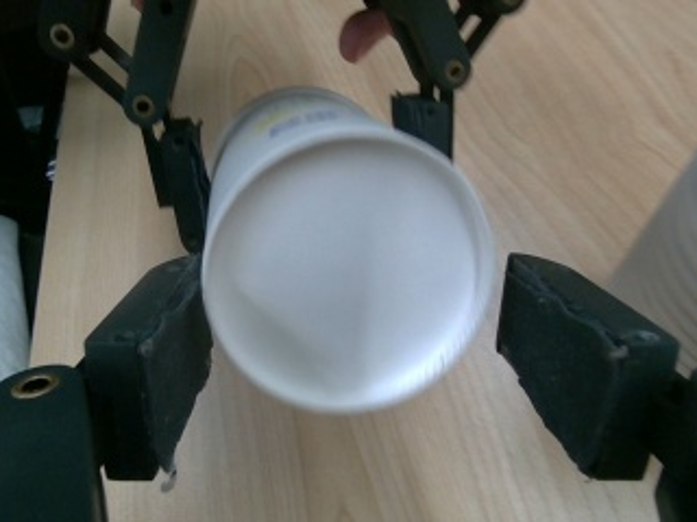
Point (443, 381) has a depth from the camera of 18.4 cm.
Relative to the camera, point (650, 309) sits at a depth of 13.6 cm.
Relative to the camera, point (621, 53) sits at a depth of 26.8 cm.
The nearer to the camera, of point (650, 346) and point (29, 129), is point (650, 346).
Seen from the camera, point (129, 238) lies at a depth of 24.2 cm.
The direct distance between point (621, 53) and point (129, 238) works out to 28.5 cm.
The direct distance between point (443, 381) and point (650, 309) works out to 7.5 cm.
